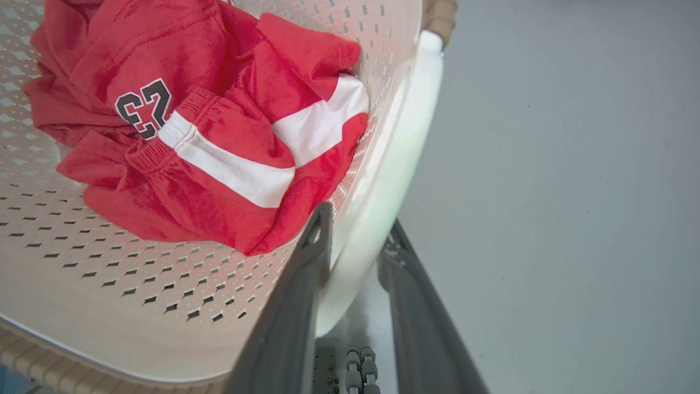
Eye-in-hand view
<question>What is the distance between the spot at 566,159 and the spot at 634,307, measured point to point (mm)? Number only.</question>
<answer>281</answer>
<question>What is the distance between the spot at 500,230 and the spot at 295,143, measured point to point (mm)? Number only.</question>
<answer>367</answer>
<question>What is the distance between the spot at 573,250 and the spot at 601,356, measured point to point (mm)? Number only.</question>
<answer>189</answer>
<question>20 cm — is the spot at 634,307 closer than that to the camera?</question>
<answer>no</answer>
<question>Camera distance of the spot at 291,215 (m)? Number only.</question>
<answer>0.215</answer>
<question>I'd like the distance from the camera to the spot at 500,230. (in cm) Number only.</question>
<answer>42.3</answer>
